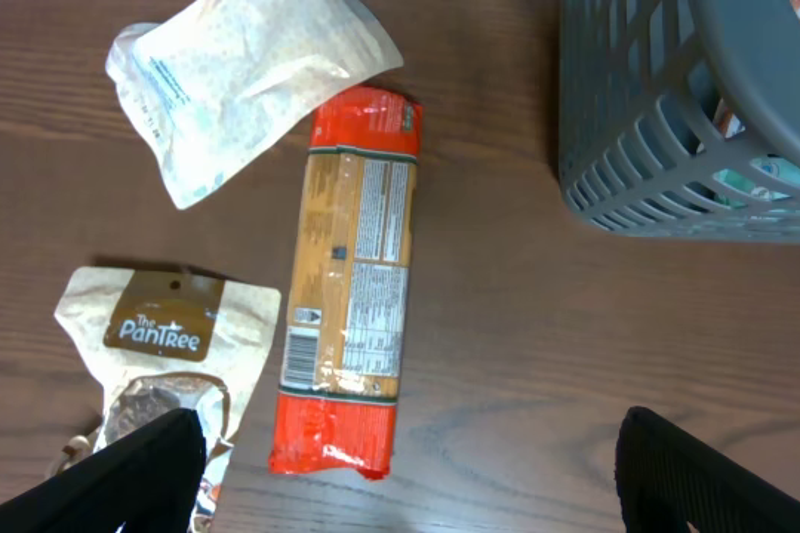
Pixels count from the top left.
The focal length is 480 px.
L/R of the packet at pixel [338, 394] w.r.t. gripper - Left.
the white pouch at pixel [222, 74] distance (gripper tips) - 0.34 m.
fingertips to the packet at pixel [338, 394] along approach axis - 0.20 m.
